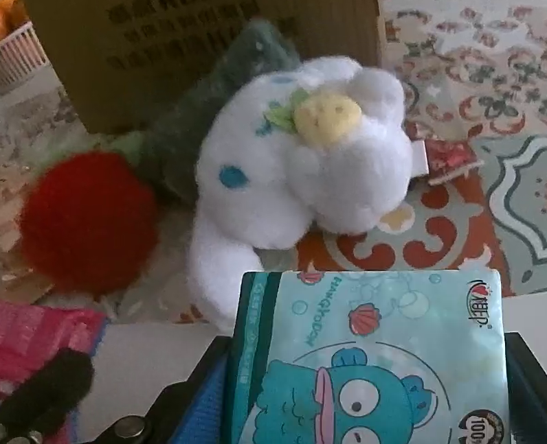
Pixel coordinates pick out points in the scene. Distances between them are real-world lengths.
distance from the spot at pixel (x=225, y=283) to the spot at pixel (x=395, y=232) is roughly 0.081 metres
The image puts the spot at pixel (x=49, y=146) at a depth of 0.346 metres.
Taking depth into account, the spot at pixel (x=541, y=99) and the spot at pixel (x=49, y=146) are 0.396 metres apart.
